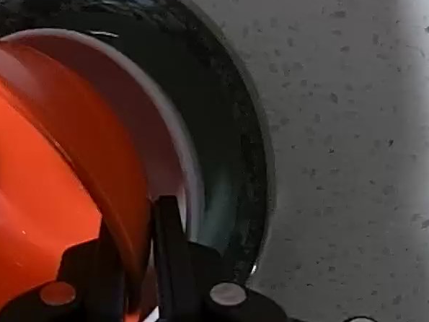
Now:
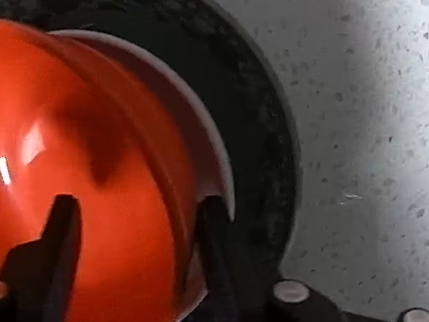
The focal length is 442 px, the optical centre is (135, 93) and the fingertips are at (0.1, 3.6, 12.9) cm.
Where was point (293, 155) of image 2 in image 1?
[265, 156]
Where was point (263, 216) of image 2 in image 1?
[238, 222]
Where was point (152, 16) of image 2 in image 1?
[130, 15]
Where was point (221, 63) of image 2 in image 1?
[198, 61]
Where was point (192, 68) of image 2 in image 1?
[164, 66]
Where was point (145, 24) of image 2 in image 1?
[125, 23]
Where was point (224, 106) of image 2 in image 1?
[200, 106]
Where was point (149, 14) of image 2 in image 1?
[127, 13]
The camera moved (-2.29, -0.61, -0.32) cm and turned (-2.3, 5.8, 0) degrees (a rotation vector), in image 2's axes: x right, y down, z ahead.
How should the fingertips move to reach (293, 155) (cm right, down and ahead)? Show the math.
Match in image 1: (265, 156)
Lens distortion: significant, but it mostly cancels in the depth
Without the rotation = (265, 156) rotated by (2.3, -5.8, 0) degrees = (217, 137)
Disparity in x = 217 − 293 = -76 px
Pixels from centre = 217 − 135 = 82 px
Depth = (focal length × move right − pixels from centre × move ahead) ÷ disparity = (442 × (-2.29) − 82 × (-0.32)) ÷ (-76) = (-1012.18 − (-26.24)) ÷ (-76) = -985.94 ÷ (-76) = 13.0 cm
Right of the camera ≈ 4.8 cm
Down from the camera ≈ 1.9 cm
Offset = (right, down, depth) − fingertips = (4.8, 1.9, 13.0) − (0.1, 3.6, 12.9) = (4.7, -1.7, 0.1) cm
Between the fingers? maybe
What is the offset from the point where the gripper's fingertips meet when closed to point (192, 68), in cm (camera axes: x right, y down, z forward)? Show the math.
Match in image 1: (164, 66)
Lens distortion: small
Without the rotation = (164, 66) rotated by (2.3, -5.8, 0) degrees = (119, 48)
Disparity in x = 119 − 192 = -73 px
Pixels from centre = 119 − 135 = -16 px
Depth = (focal length × move right − pixels from centre × move ahead) ÷ disparity = (442 × (-2.29) − (-16) × (-0.32)) ÷ (-73) = (-1012.18 − 5.12) ÷ (-73) = -1017.3 ÷ (-73) = 13.9 cm
Right of the camera = (x − centre x) × depth ÷ focal length = (192 − 135) × 13.9 ÷ 442 = 1.8 cm
Down from the camera = (y − centre y) × depth ÷ focal length = (68 − 93) × 13.9 ÷ 442 = -0.8 cm
Offset = (right, down, depth) − fingertips = (1.8, -0.8, 13.9) − (0.1, 3.6, 12.9) = (1.7, -4.4, 1.0) cm
Between the fingers? no
